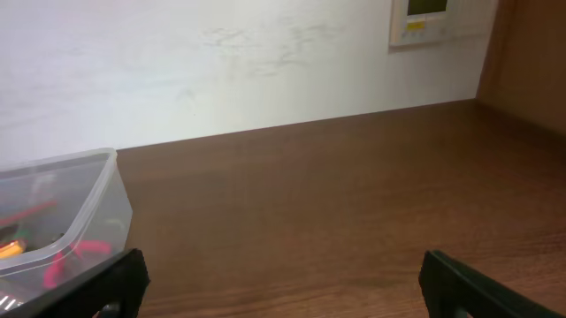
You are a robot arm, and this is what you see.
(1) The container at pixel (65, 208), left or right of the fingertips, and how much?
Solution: Left by 29.2 cm
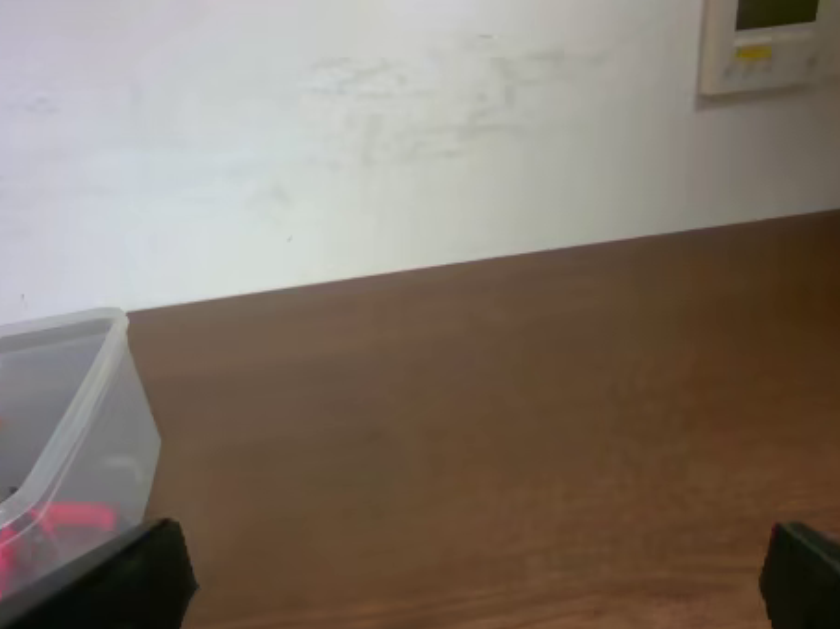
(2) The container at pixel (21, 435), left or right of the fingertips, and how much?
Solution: Left by 29.1 cm
